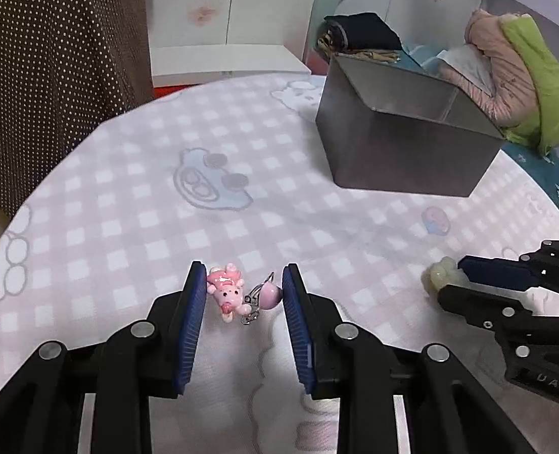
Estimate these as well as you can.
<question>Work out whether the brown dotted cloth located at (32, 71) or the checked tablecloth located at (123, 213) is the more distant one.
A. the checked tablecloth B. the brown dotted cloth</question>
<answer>B</answer>
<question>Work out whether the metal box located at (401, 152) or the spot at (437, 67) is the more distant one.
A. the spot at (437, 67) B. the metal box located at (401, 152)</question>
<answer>A</answer>
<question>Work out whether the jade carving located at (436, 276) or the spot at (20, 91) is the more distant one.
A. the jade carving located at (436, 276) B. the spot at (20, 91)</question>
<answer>B</answer>
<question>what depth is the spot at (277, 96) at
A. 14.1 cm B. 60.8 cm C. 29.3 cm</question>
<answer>C</answer>
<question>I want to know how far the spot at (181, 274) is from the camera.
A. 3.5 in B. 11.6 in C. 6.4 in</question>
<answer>C</answer>
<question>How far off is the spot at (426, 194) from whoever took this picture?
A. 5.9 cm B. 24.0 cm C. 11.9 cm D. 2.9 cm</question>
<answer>B</answer>
